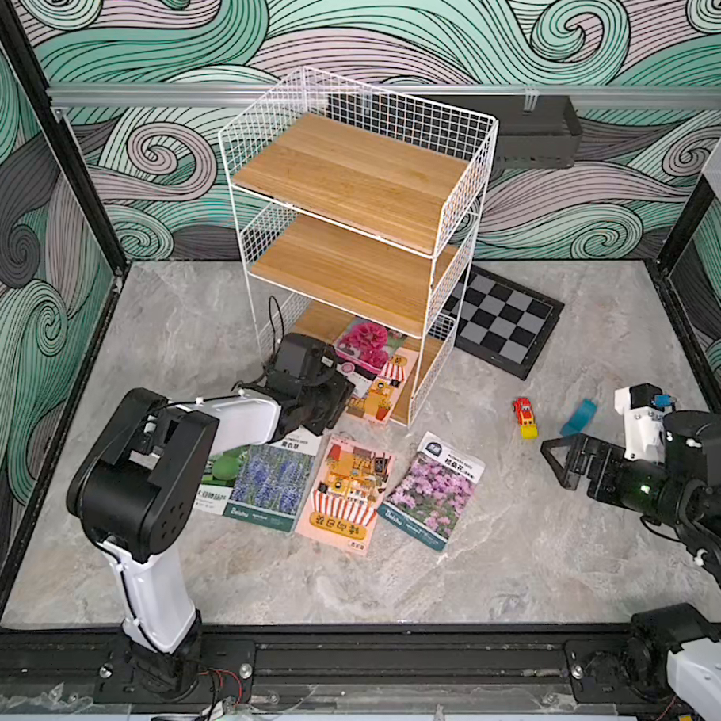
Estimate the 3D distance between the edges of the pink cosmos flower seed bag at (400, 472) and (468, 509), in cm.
11.8
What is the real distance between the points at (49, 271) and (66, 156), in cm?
21.4
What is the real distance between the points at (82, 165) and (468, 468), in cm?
89.0
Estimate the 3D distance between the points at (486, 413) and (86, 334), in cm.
80.0
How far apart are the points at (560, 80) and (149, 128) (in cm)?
72.6
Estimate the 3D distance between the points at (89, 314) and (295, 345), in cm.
60.3
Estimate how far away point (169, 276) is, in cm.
121.9
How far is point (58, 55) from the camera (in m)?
0.939
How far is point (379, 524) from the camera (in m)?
0.877
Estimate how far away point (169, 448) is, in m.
0.512
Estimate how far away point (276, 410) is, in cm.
70.2
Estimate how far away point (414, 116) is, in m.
0.790
